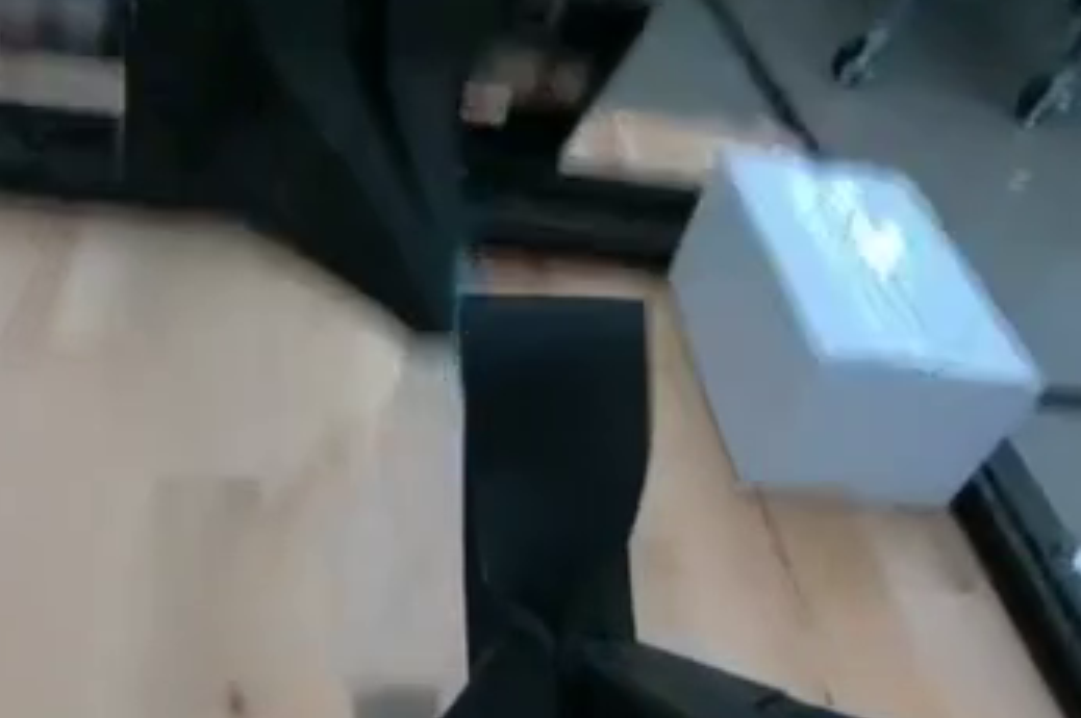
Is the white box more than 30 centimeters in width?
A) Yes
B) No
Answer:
B
